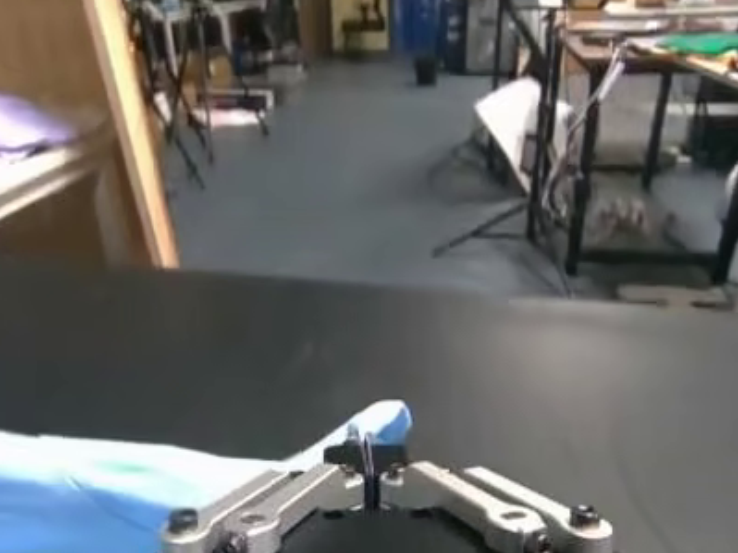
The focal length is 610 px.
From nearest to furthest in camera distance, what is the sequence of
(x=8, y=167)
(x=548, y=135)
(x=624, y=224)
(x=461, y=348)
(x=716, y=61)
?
(x=461, y=348)
(x=8, y=167)
(x=716, y=61)
(x=548, y=135)
(x=624, y=224)

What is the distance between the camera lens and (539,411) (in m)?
0.382

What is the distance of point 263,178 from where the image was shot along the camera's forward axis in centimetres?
335.6

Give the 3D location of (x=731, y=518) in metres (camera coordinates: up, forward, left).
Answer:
(-0.121, 0.307, -0.181)

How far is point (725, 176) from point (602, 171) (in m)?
0.588

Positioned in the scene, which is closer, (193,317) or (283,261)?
(193,317)

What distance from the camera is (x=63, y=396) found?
1.343ft

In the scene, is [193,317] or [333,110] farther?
[333,110]

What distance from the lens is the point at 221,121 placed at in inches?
178.08

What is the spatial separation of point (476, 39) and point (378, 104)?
1486 millimetres

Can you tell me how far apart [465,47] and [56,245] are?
17.078 feet

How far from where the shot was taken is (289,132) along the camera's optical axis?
13.800 feet

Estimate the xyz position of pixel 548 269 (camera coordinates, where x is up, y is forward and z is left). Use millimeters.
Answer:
(24, 2272, -654)

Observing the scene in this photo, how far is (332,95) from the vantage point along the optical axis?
17.067 feet

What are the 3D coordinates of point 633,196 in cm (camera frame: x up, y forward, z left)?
(36.4, 289.7, -121.8)

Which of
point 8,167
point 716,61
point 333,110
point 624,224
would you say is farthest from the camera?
point 333,110

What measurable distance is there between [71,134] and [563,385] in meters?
0.961

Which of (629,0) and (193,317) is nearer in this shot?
(193,317)

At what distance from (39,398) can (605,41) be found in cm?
215.0

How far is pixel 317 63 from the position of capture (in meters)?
6.650

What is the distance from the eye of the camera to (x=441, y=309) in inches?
19.40

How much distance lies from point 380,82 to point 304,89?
69.2 cm

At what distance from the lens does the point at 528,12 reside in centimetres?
332.6
